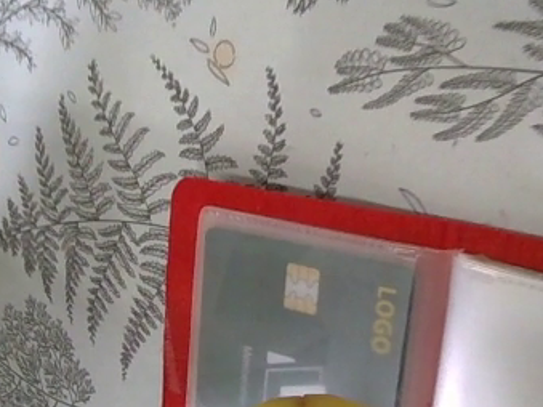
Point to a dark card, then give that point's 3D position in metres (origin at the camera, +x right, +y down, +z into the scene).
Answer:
[293,314], at (0.005, 0.026, 0.147)

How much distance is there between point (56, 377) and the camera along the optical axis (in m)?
0.230

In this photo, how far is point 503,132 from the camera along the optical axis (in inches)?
4.95

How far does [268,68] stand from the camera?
160 mm

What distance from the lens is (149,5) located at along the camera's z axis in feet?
0.606

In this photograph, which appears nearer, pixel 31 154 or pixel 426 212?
pixel 426 212

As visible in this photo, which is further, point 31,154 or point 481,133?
point 31,154

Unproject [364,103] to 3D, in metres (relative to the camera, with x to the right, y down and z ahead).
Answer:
(0.022, -0.023, 0.145)

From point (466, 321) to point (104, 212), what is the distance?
122 millimetres

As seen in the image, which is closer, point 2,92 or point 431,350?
point 431,350

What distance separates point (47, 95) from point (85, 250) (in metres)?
0.056

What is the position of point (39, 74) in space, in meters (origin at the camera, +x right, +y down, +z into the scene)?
(-0.081, -0.045, 0.221)

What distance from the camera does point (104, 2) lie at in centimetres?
19.7

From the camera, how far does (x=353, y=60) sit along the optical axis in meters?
0.145

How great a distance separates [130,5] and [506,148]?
0.121 meters

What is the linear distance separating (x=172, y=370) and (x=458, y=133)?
0.333ft

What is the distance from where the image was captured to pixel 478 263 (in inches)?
4.98

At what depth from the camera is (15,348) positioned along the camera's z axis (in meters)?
0.246
